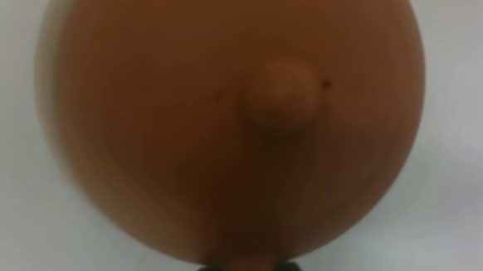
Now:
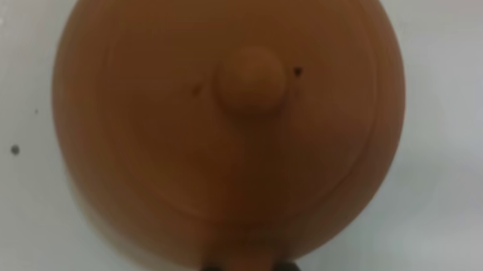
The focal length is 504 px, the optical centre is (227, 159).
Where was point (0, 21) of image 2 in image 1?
out of view
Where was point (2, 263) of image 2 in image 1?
out of view
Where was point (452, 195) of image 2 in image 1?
[469, 154]
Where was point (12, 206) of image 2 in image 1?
out of view
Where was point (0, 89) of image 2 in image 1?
out of view
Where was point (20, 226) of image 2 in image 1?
out of view
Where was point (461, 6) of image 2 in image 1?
out of view
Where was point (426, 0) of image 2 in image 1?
out of view
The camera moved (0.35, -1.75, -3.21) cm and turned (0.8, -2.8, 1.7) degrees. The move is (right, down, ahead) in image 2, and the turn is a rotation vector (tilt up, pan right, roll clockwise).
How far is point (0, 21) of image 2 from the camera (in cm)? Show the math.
Match in image 1: out of view, so can't triangulate
Depth by eye ≈ 16.9 cm
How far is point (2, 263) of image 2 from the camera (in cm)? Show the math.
Match in image 1: out of view, so can't triangulate
Depth by eye ≈ 18.0 cm
